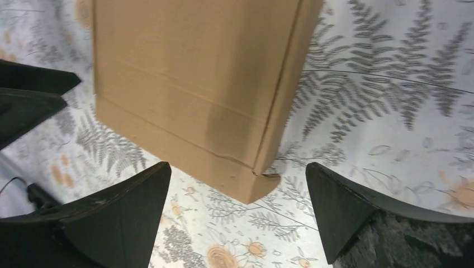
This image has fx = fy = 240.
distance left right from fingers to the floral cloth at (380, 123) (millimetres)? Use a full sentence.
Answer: The TCP must translate sideways to align with the floral cloth at (380, 123), by 93 mm right.
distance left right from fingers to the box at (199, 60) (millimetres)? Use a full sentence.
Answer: The TCP must translate sideways to align with the box at (199, 60), by 28 mm left.
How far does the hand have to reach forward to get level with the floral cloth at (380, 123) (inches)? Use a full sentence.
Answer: For the fingertips to be even with the floral cloth at (380, 123), the arm must advance 1.0 in.
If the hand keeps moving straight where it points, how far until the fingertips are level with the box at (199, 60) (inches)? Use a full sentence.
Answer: Depth-wise, along the approach, the box at (199, 60) lies in front of the fingers by 2.9 in.
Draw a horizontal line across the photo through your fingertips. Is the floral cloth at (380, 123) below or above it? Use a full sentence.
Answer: The floral cloth at (380, 123) appears above the fingertips in the photo.
